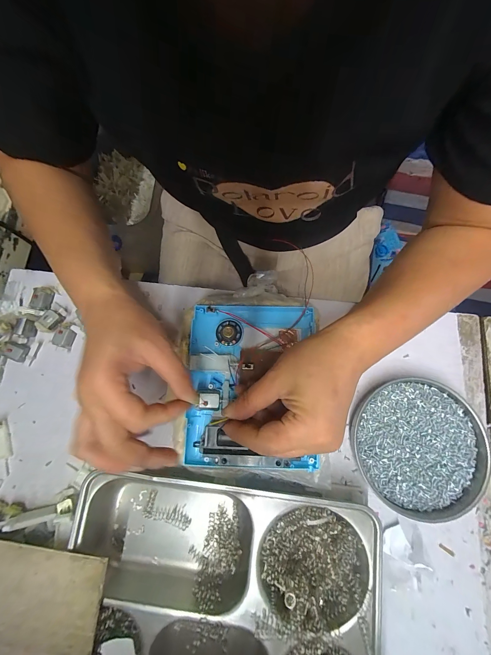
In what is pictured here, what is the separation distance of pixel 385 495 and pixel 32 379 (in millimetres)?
418

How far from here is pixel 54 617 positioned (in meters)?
0.227

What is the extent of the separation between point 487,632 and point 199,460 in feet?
1.077

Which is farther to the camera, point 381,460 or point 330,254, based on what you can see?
point 330,254

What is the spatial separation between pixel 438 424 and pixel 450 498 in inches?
2.85

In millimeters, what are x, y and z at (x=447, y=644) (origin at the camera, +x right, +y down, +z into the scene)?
(196, 308, 254)

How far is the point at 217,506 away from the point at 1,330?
12.72 inches

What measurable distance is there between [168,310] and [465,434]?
1.199ft

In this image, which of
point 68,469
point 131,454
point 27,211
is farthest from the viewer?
point 68,469

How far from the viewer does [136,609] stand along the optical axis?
0.235 m

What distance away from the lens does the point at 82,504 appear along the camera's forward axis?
0.815 ft

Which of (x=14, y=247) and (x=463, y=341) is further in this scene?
(x=14, y=247)

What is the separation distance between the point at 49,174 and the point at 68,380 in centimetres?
22.5

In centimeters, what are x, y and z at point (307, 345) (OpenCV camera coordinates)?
(5.0, 1.4, 20.9)

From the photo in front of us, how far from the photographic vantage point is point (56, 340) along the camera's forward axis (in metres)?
0.314

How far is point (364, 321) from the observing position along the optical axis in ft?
0.697

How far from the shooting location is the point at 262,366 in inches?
10.91

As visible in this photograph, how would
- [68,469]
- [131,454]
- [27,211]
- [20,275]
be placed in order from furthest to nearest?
1. [20,275]
2. [68,469]
3. [27,211]
4. [131,454]

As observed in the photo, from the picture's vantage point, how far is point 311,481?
25.8cm

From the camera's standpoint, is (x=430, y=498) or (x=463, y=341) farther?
(x=463, y=341)

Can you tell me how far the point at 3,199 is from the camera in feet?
1.150

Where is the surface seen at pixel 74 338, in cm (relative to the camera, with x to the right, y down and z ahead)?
(-21.0, 1.4, 32.2)

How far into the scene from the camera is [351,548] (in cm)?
23.9
